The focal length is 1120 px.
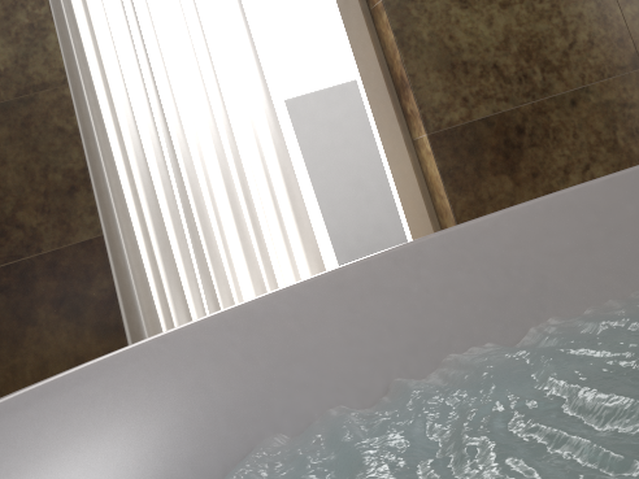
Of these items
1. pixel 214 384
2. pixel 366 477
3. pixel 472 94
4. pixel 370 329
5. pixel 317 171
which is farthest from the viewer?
pixel 317 171

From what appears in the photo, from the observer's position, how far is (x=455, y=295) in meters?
1.38

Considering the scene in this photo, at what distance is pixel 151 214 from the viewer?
8.67 ft

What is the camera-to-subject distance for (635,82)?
2.99 m

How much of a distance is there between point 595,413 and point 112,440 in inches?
17.0

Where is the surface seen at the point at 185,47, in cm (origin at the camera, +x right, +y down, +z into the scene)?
(-32, -45, 268)

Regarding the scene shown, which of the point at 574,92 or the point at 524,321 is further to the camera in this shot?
the point at 574,92

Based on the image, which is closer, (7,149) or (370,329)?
(370,329)

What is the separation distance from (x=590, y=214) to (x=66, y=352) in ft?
4.98

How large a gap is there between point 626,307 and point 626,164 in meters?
1.72

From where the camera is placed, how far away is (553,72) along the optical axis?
2942 millimetres

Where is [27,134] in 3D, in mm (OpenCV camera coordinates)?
(-678, -236, 2640)

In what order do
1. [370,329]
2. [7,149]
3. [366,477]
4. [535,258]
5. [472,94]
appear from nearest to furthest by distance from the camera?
[366,477], [370,329], [535,258], [7,149], [472,94]

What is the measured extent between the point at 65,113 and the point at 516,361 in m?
1.70

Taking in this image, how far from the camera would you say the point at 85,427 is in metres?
1.09

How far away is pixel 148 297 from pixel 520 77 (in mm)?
1083

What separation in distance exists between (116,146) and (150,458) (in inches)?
64.0

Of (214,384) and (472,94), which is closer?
(214,384)

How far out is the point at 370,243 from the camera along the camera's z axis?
5487 mm

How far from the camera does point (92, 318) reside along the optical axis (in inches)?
105

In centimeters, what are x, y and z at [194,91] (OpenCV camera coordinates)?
(-30, -34, 270)

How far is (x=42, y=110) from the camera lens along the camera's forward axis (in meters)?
2.65

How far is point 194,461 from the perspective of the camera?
44.7 inches
